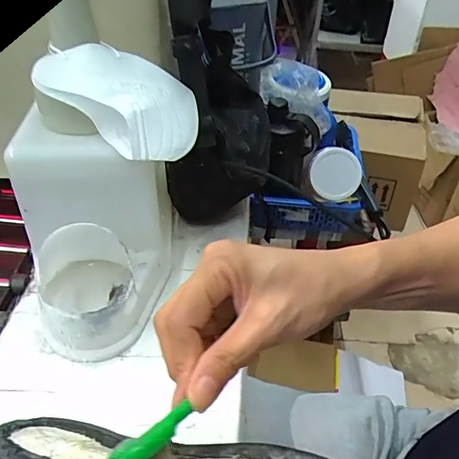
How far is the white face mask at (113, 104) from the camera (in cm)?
40.9
